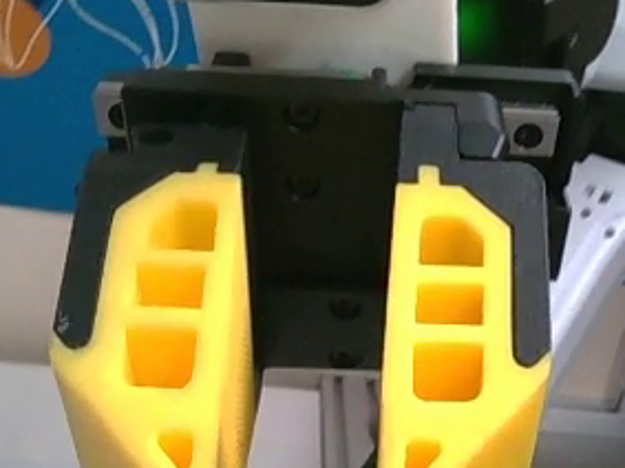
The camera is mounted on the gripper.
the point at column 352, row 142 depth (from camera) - 165 millimetres
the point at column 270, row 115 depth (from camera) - 164 millimetres
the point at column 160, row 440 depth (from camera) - 122 millimetres
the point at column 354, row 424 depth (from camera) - 717 millimetres
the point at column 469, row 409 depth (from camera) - 122 millimetres
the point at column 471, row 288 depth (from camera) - 135 millimetres
